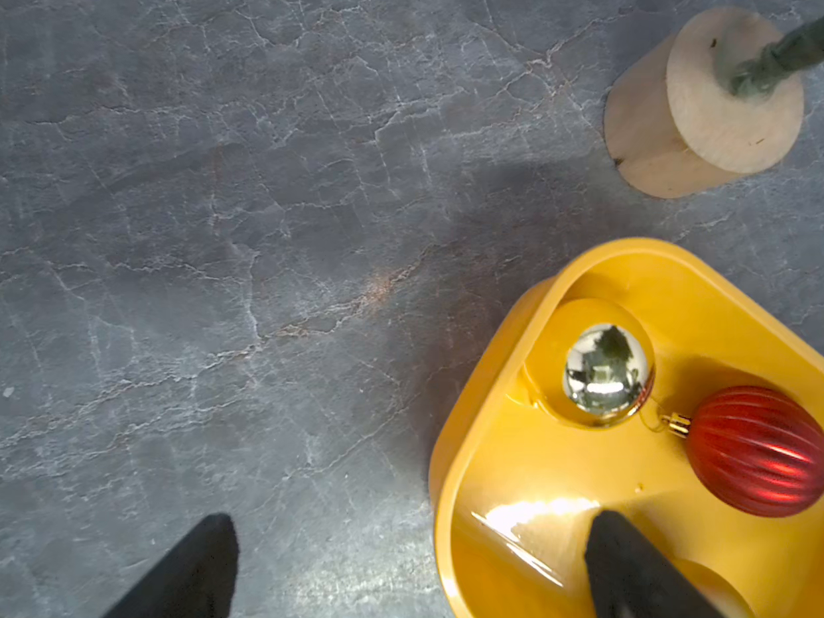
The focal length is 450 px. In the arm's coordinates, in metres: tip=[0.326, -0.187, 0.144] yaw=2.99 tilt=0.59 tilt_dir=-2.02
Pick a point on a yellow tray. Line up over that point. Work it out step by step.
Yellow tray: at (527, 473)
Going straight down, the gripper lands at: (352, 420)
Offset right in the image ≈ 0.089 m
Offset up in the image ≈ -0.028 m
Image right, in the arm's axes = (cos(yaw), sin(yaw)) = (cos(2.99), sin(2.99)) = (-0.989, 0.151)
Image up, in the arm's axes = (-sin(yaw), cos(yaw)) = (-0.151, -0.989)
Move = offset right · image right + offset up · image up = 0.089 · (-0.989, 0.151) + (-0.028) · (-0.151, -0.989) = (-0.084, 0.041) m
New position = tip + move = (0.326, -0.187) + (-0.084, 0.041) = (0.242, -0.146) m
Length of the move = √((-0.084)² + 0.041²) = 0.093 m
Lined up already (within 0.02 m)? 0.093 ≥ 0.02, so no
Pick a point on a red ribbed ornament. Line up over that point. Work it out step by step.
Red ribbed ornament: at (757, 446)
Going straight down, the gripper lands at: (352, 420)
Offset right in the image ≈ 0.170 m
Offset up in the image ≈ -0.006 m
Image right, in the arm's axes = (cos(yaw), sin(yaw)) = (cos(2.99), sin(2.99)) = (-0.989, 0.151)
Image up, in the arm's axes = (-sin(yaw), cos(yaw)) = (-0.151, -0.989)
Move = offset right · image right + offset up · image up = 0.170 · (-0.989, 0.151) + (-0.006) · (-0.151, -0.989) = (-0.167, 0.032) m
New position = tip + move = (0.326, -0.187) + (-0.167, 0.032) = (0.159, -0.155) m
Length of the move = √((-0.167)² + 0.032²) = 0.170 m
Lined up already (within 0.02 m)? 0.170 ≥ 0.02, so no
